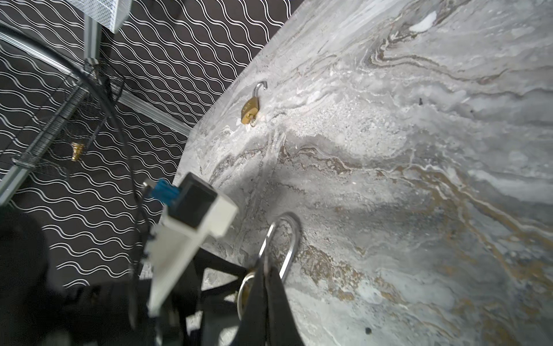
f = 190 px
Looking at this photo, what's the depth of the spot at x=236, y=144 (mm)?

It's 432 mm away.

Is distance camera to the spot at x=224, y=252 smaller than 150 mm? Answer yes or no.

no

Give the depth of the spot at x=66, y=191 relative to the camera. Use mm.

Estimated at 613 mm.

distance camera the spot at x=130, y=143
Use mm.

Its depth is about 777 mm.

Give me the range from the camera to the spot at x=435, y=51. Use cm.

Somewhere near 16.9 cm.

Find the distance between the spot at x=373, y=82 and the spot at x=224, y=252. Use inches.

It's about 11.6 in.

